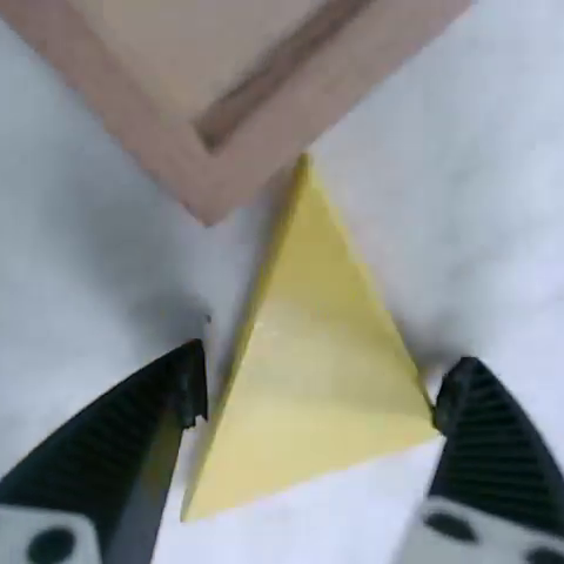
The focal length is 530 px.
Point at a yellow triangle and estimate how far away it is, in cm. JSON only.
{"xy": [324, 396], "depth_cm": 11.8}
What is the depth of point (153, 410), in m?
0.102
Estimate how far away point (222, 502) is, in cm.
13.3
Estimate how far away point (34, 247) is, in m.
0.109
